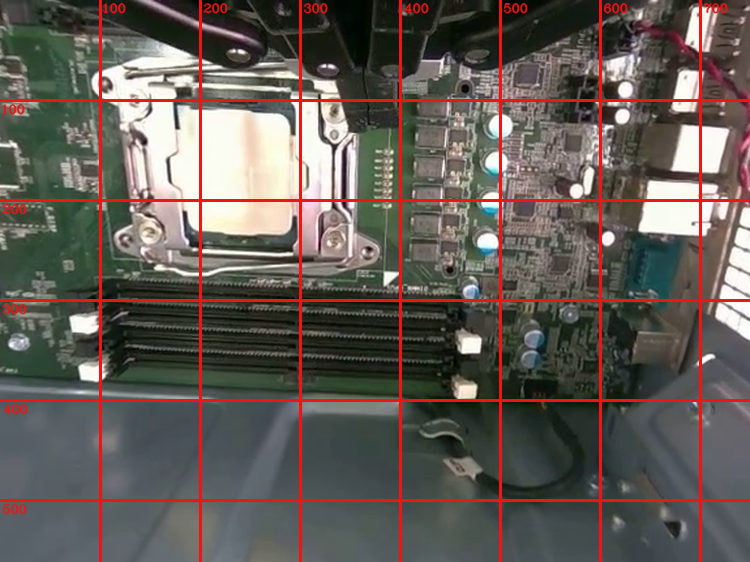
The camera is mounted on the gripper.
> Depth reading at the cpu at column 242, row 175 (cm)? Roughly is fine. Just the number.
18
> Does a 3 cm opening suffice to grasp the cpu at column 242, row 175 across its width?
No.
